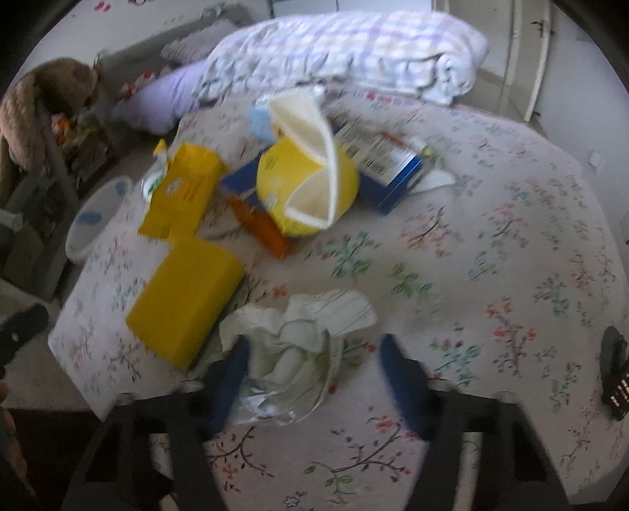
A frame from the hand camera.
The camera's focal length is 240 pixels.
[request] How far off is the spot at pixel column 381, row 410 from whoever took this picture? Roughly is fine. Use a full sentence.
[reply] The distance between the lens and the spot at pixel column 381, row 410 is 5 in.
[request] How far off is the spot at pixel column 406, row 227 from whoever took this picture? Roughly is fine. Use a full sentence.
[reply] The distance between the lens and the spot at pixel column 406, row 227 is 7 in.
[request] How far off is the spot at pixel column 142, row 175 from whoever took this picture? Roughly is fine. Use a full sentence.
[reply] The distance between the lens and the spot at pixel column 142, row 175 is 36 in.
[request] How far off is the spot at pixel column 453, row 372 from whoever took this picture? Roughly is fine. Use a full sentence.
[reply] The distance between the lens and the spot at pixel column 453, row 372 is 5 in.
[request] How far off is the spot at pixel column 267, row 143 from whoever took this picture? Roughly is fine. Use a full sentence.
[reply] The distance between the lens and the spot at pixel column 267, row 143 is 11 in.
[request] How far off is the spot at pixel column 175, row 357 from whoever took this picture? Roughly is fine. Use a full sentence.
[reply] The distance between the lens and the spot at pixel column 175, row 357 is 5 in.
